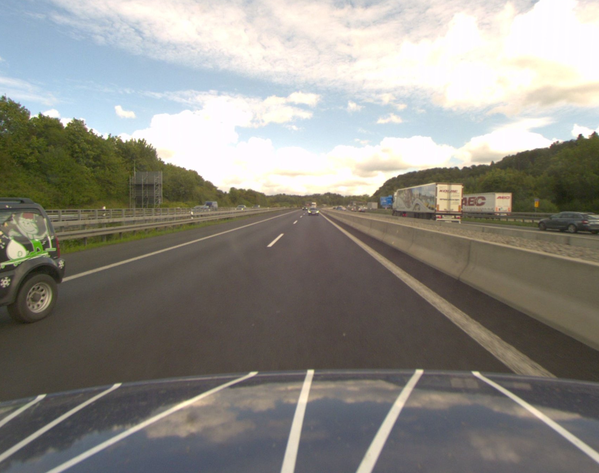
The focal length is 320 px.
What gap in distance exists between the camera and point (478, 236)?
32.5 ft

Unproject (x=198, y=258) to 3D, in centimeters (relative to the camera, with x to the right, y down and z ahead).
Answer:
(-340, 68, 1120)

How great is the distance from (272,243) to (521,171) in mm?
61943

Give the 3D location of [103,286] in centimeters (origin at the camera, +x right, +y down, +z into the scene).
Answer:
(-435, 107, 748)

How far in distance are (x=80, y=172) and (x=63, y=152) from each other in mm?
2973

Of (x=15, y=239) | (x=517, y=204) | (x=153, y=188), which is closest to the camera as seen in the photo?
(x=15, y=239)

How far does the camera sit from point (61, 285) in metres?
5.43

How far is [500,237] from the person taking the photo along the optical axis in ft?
30.6

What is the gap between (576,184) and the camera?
203ft

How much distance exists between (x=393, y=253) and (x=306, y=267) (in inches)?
139

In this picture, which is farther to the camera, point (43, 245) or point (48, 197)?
point (48, 197)

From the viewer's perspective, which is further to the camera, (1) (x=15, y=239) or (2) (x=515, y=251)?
(2) (x=515, y=251)

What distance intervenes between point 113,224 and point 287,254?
10.5 m

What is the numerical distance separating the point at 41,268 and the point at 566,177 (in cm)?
9108

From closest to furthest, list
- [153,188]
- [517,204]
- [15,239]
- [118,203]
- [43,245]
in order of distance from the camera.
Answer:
[15,239] → [43,245] → [517,204] → [118,203] → [153,188]

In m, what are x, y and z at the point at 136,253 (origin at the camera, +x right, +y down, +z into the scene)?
(-6.19, 0.61, 12.63)

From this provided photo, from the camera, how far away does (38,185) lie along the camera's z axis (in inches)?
1503

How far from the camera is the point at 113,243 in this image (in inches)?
610

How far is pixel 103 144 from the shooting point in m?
50.4

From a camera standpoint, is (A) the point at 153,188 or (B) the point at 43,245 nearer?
(B) the point at 43,245

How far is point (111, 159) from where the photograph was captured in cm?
5132

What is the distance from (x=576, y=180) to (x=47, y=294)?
79.6 meters

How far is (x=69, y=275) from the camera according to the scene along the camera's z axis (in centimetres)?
544
